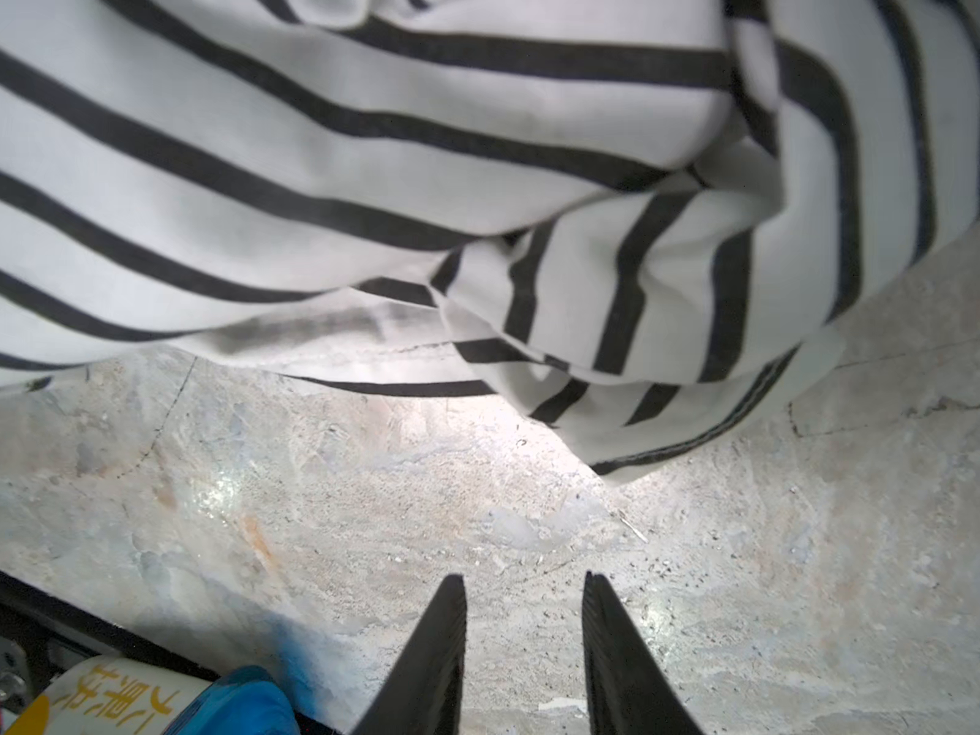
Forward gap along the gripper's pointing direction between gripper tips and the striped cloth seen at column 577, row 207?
1.6 centimetres
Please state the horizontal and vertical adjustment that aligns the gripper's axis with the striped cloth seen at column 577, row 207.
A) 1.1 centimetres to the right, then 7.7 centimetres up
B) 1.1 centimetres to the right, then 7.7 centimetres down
A) 1.1 centimetres to the right, then 7.7 centimetres up
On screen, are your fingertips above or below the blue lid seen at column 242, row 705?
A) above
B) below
A) above
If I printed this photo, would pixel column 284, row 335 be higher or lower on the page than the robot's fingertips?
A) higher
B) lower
A) higher
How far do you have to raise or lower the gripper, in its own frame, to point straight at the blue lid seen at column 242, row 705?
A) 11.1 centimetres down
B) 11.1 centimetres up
A) 11.1 centimetres down
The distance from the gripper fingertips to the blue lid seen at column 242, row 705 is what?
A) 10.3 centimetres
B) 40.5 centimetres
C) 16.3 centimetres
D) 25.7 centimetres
C) 16.3 centimetres
